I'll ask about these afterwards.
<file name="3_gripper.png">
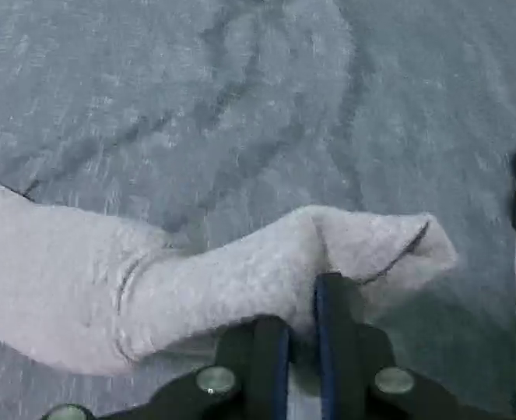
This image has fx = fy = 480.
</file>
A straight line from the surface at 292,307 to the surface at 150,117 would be 29 centimetres long.
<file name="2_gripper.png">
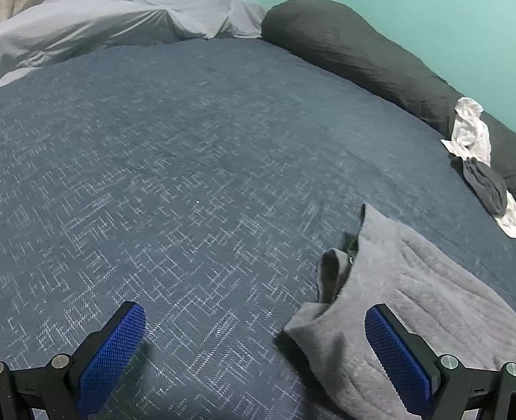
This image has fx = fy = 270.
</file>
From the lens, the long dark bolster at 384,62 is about 70 centimetres away.
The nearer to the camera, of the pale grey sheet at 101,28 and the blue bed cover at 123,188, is the blue bed cover.
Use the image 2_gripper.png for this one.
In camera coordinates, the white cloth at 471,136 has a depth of 64 centimetres.
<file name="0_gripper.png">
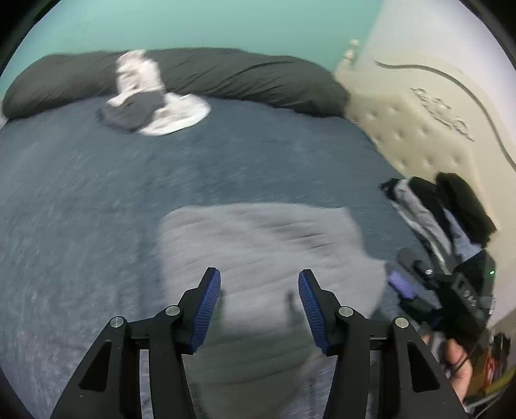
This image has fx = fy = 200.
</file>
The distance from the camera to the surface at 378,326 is 6 centimetres.
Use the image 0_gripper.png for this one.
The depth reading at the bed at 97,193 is 25 centimetres.
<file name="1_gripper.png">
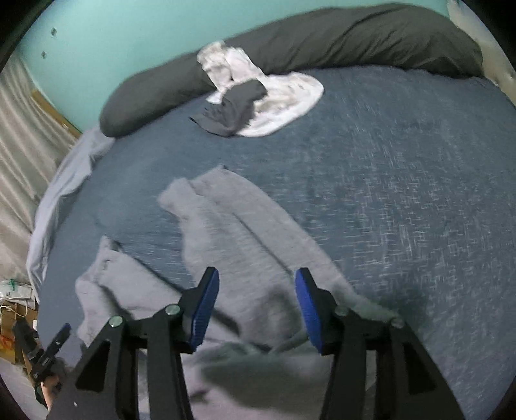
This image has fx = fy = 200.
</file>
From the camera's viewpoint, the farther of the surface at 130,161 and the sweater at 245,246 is the surface at 130,161.
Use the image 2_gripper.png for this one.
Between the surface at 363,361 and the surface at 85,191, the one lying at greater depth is the surface at 85,191.
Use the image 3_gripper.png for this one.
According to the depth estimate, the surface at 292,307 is 11 centimetres from the camera.
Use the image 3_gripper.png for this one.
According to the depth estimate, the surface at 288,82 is 38 centimetres from the camera.
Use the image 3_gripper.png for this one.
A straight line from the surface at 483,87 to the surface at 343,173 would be 15 centimetres long.
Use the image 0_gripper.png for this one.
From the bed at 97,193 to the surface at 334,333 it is 37 centimetres.
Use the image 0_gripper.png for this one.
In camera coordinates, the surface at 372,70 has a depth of 73 centimetres.
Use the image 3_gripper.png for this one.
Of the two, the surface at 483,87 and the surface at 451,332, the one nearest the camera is the surface at 451,332.
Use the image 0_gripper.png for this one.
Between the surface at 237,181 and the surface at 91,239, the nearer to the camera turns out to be the surface at 91,239.
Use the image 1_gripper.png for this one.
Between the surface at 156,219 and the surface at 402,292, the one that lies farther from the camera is the surface at 156,219.
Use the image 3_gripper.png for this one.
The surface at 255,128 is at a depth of 36 centimetres.
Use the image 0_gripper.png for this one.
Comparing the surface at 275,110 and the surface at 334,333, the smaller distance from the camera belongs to the surface at 334,333.
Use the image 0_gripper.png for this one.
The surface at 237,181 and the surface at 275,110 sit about 56 centimetres from each other.
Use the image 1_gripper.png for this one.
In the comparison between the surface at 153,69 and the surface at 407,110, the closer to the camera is the surface at 407,110.
